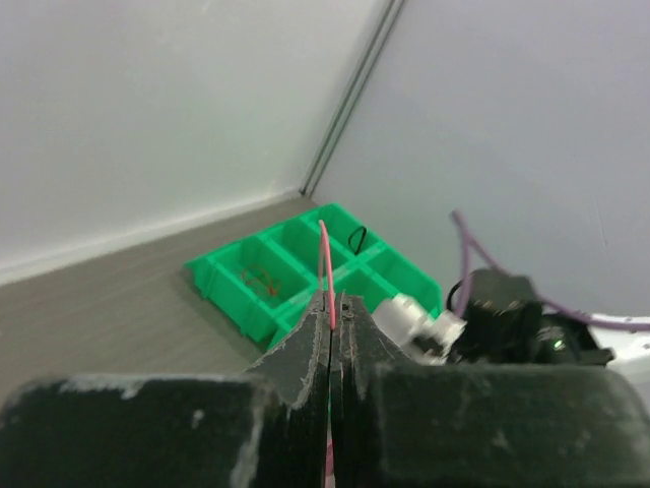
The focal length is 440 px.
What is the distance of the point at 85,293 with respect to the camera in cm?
63.3

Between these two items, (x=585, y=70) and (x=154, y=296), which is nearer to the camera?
(x=154, y=296)

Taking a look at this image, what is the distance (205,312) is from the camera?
2.273 ft

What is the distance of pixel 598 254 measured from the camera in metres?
0.782

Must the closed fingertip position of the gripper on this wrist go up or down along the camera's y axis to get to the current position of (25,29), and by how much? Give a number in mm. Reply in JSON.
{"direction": "up", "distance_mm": 237}

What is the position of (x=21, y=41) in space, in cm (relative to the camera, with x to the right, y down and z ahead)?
(-31.1, -20.8, 46.2)

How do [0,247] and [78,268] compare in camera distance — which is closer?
[0,247]

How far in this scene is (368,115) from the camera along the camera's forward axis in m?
0.986

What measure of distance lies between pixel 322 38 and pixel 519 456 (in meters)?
0.871

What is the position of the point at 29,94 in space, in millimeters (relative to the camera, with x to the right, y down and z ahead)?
(-327, -166, 500)

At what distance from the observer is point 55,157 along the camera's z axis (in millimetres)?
570

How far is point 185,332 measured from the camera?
0.649m

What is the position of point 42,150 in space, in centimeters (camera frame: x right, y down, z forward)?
(-34.7, -11.4, 55.3)

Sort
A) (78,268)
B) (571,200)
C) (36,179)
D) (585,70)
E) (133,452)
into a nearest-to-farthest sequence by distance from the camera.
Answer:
(133,452)
(36,179)
(78,268)
(585,70)
(571,200)

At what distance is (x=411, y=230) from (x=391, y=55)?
0.378 m

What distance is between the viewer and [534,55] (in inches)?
29.98

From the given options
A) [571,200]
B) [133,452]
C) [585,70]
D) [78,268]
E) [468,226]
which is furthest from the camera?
[468,226]

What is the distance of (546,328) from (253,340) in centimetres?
43.1

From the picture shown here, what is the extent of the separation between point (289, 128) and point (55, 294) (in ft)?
1.717

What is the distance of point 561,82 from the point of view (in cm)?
74.8

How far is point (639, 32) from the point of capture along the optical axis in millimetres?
667

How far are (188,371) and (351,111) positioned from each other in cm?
66.9

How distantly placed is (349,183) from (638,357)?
75.5cm

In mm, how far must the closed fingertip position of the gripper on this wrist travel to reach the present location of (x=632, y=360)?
376

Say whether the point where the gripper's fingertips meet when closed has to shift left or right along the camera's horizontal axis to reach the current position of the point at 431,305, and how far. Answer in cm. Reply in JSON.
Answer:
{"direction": "right", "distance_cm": 21.0}

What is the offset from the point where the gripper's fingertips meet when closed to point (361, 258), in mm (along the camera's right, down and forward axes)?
(65, 9, 678)

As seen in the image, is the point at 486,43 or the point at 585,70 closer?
the point at 585,70
